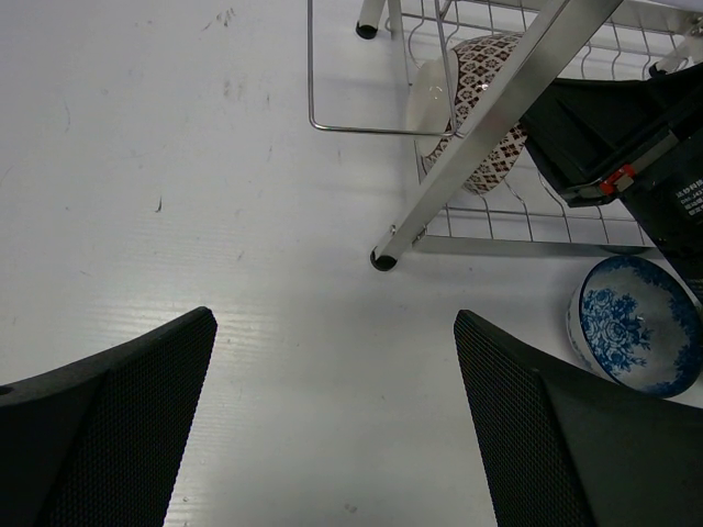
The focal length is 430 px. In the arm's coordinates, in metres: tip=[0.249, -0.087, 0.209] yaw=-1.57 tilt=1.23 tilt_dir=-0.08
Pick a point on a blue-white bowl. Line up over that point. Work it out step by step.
Blue-white bowl: pixel (633, 323)
Spot straight below the gripper: (286, 372)
Error right in the image: about 0.311 m
Error up in the image: about 0.052 m
Image right, in the arm's axes = (cos(yaw), sin(yaw)) = (cos(-1.57), sin(-1.57)) = (0.001, -1.000)
Image up, in the arm's axes = (-sin(yaw), cos(yaw)) = (1.000, 0.001)
Move = error right * image right + error up * image up = 0.311 * (0.001, -1.000) + 0.052 * (1.000, 0.001) = (0.052, -0.311) m
Target = tip + move = (0.249, -0.087) + (0.052, -0.311) = (0.301, -0.398) m
Distance to move = sqrt(0.052^2 + (-0.311)^2) = 0.315 m
Lined up to begin with (within 0.02 m)? 0.315 >= 0.02, so no
